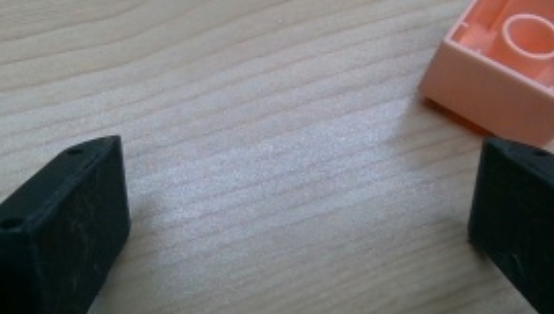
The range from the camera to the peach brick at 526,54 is 9.9 cm.
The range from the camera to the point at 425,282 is 10.0 cm.
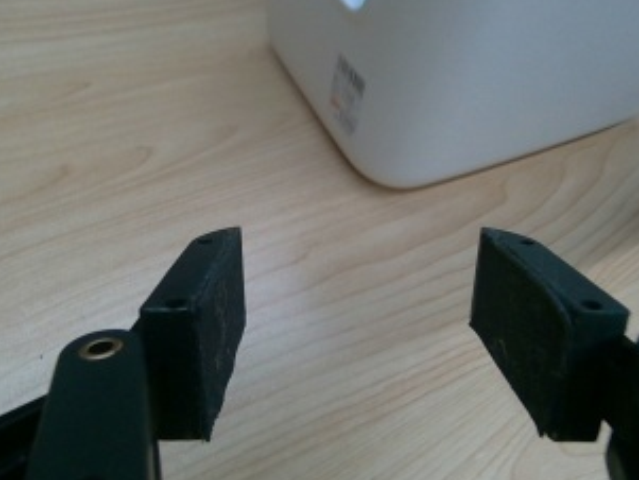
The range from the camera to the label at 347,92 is 22.6 cm.
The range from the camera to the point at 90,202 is 22.6 cm.
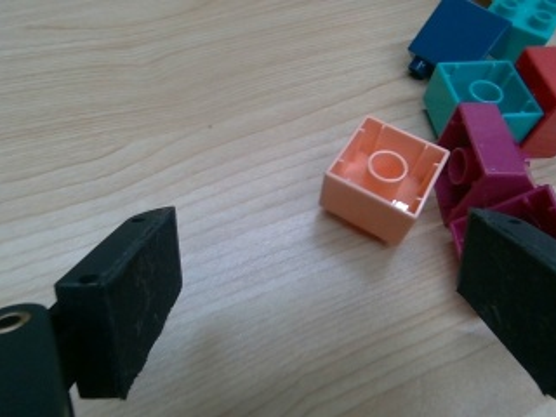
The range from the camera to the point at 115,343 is 6.7 cm.
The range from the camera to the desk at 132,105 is 16.7 cm.
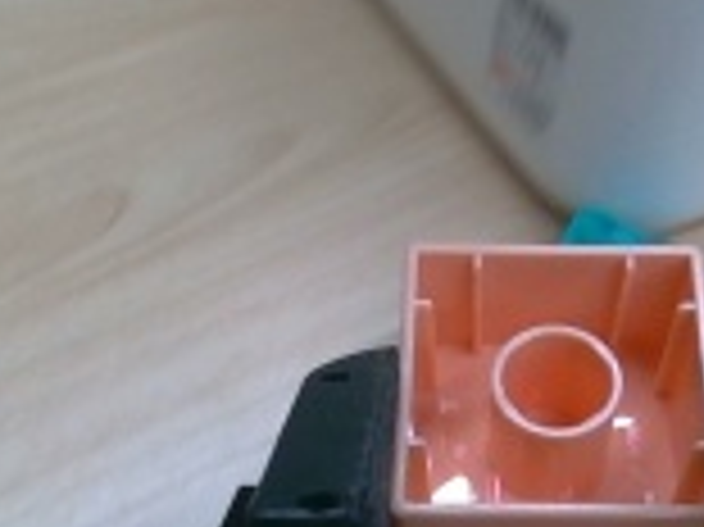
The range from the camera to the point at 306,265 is 25.8 cm.
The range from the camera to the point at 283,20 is 31.4 cm.
